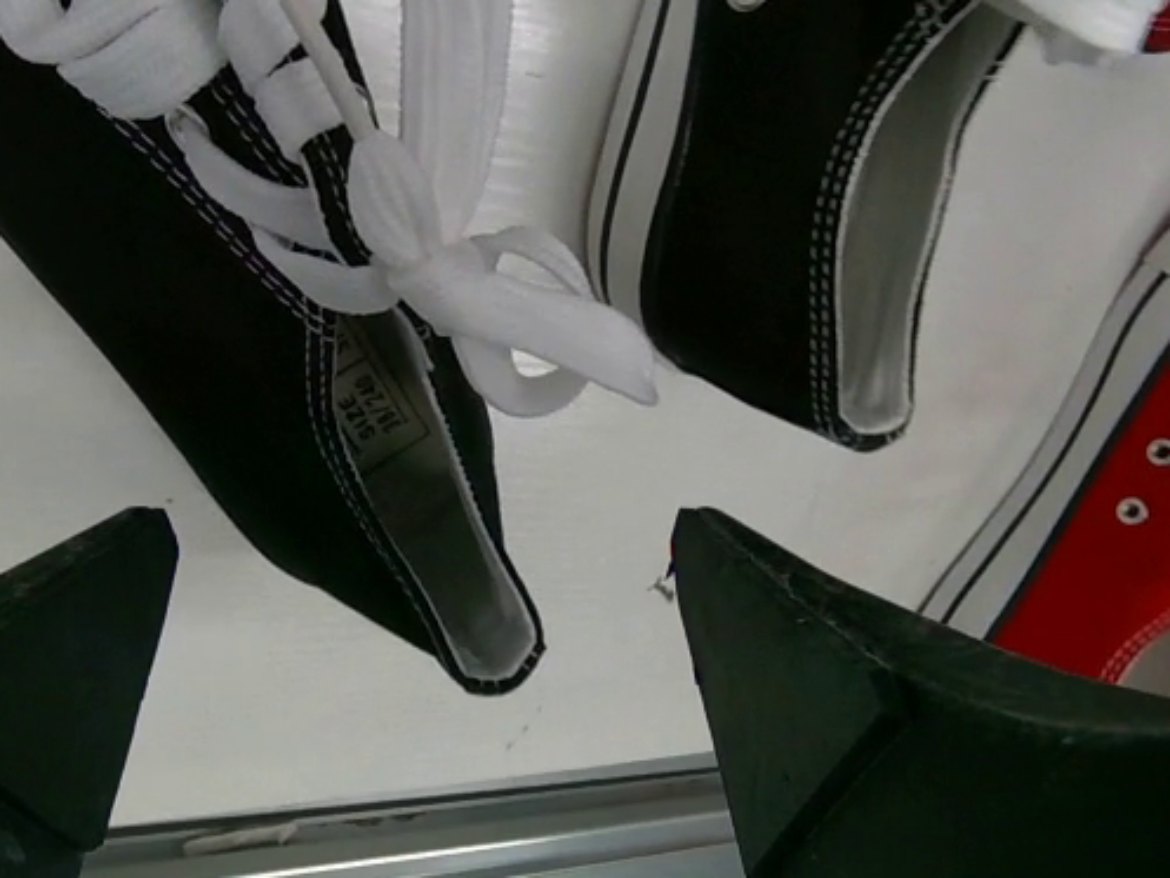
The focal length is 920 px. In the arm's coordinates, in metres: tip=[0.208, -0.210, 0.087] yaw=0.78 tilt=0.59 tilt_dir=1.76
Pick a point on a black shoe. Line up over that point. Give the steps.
Black shoe: at (818, 45)
Spot straight below the gripper: (389, 482)
Offset right in the picture ≈ 0.087 m
Offset up in the picture ≈ 0.071 m
Picture right, in the arm's axes = (cos(yaw), sin(yaw)) = (cos(0.78), sin(0.78)) = (0.711, 0.703)
Picture up, in the arm's axes = (-sin(yaw), cos(yaw)) = (-0.703, 0.711)
Move = offset right * picture right + offset up * picture up = 0.087 * (0.711, 0.703) + 0.071 * (-0.703, 0.711) = (0.012, 0.112) m
Target = tip + move = (0.208, -0.210) + (0.012, 0.112) = (0.220, -0.098) m
Distance to move = sqrt(0.012^2 + 0.112^2) = 0.113 m
Lined up already (within 0.02 m)? 0.113 >= 0.02, so no
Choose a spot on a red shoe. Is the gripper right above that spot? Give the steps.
Red shoe: at (1079, 577)
Spot straight below the gripper: (389, 482)
Offset right in the picture ≈ 0.240 m
Offset up in the picture ≈ -0.093 m
Picture right, in the arm's axes = (cos(yaw), sin(yaw)) = (cos(0.78), sin(0.78)) = (0.711, 0.703)
Picture up, in the arm's axes = (-sin(yaw), cos(yaw)) = (-0.703, 0.711)
Move = offset right * picture right + offset up * picture up = 0.240 * (0.711, 0.703) + (-0.093) * (-0.703, 0.711) = (0.236, 0.103) m
Target = tip + move = (0.208, -0.210) + (0.236, 0.103) = (0.444, -0.107) m
Distance to move = sqrt(0.236^2 + 0.103^2) = 0.257 m
Lined up (within 0.02 m)? 0.257 >= 0.02, so no
